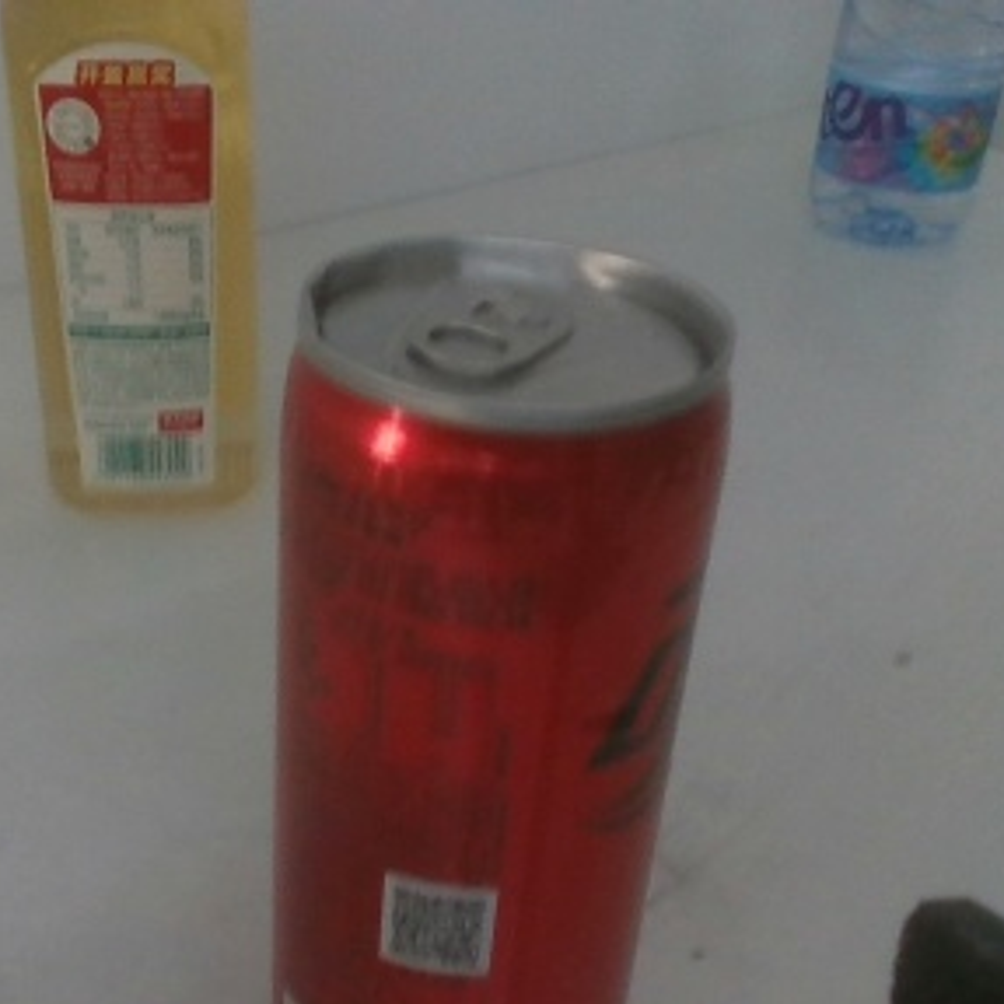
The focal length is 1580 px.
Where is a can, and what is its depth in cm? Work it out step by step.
Pixel: (491, 753)
Opposite edges: (278, 726), (669, 758)
Span in pixels = sqrt((669 - 278)^2 + (758 - 726)^2) = 392 px
Actual span ≈ 5.2 cm
Depth = focal length * actual span / span in pixels = 1580 * 5.2 / 392 = 21.0 cm
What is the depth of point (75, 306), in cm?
40.9
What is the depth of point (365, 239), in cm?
64.5
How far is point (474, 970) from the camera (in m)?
0.218
